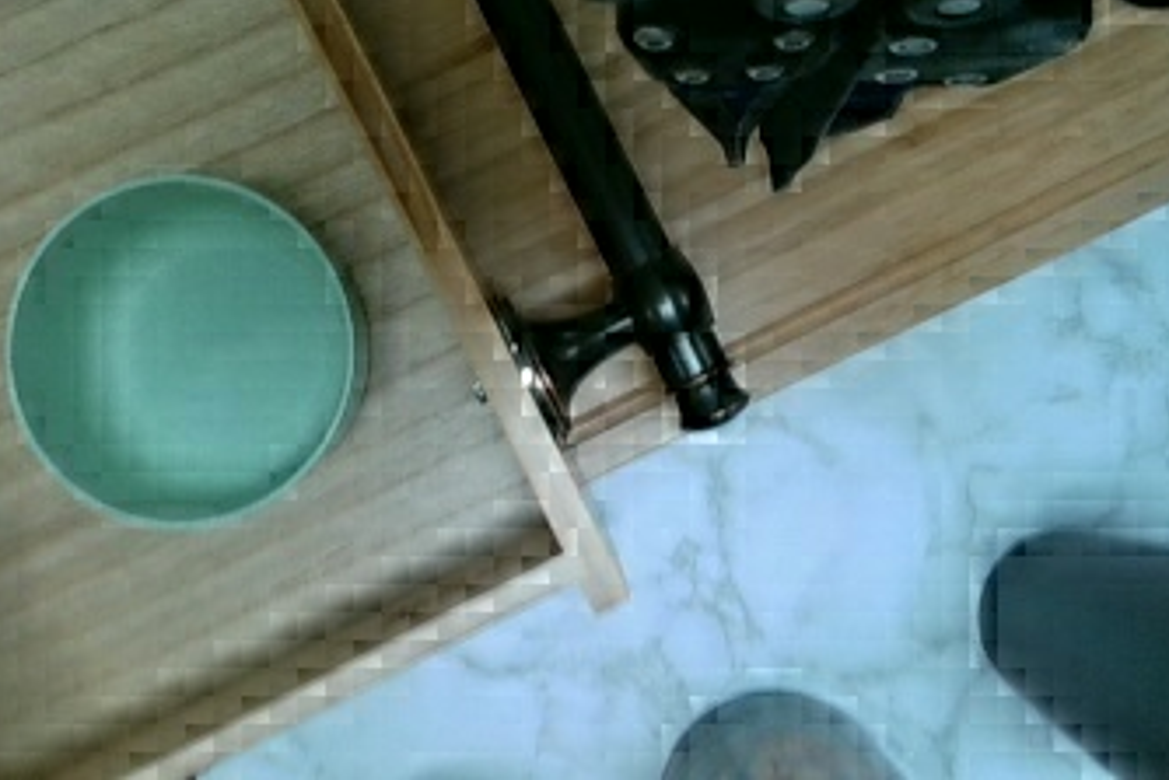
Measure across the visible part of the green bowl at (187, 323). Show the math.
Real span: about 11.8 cm
Edge pixels: (50, 467), (309, 237)
Apparent span = sqrt((309 - 50)^2 + (467 - 237)^2) = 346 px
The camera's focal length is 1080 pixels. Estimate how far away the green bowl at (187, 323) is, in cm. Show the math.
Depth = focal length * real span / apparent span = 1080 * 11.8 / 346 = 36.8 cm
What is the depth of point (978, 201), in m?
0.41
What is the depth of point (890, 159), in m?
0.41
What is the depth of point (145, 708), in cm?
40.7
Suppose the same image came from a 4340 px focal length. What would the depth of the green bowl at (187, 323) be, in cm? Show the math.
Depth = focal length * real span / apparent span = 4340 * 11.8 / 346 = 148.0 cm
